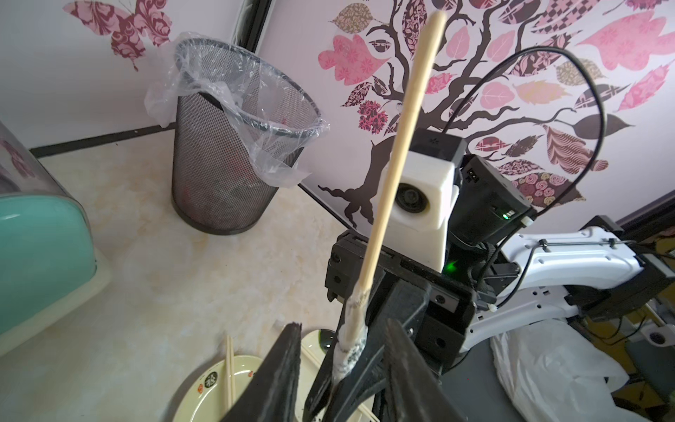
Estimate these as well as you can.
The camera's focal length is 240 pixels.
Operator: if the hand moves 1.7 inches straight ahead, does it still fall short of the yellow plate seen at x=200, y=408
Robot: Yes
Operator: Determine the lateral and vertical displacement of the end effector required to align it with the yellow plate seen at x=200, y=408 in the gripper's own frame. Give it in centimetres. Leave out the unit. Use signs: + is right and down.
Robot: (-18.2, 27.5)
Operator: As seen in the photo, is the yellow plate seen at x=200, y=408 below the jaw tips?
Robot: Yes
